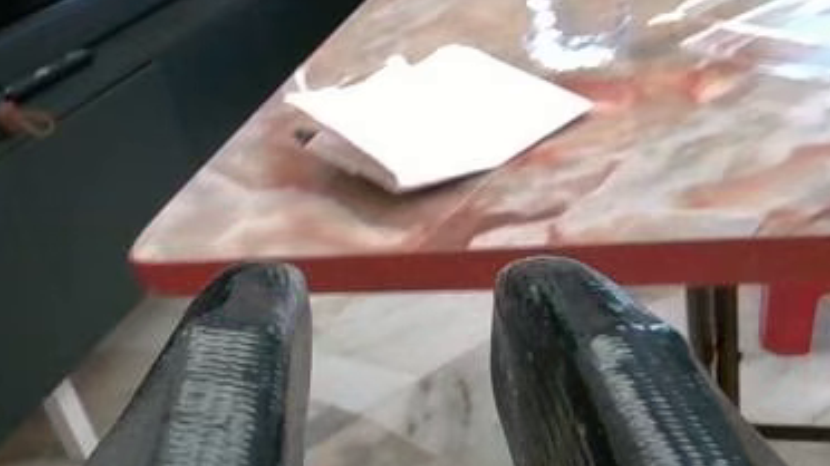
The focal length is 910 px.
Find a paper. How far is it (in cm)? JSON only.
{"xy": [431, 114], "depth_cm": 40.6}
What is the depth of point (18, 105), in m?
1.296
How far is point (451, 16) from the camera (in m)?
0.614
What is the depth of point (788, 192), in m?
0.311
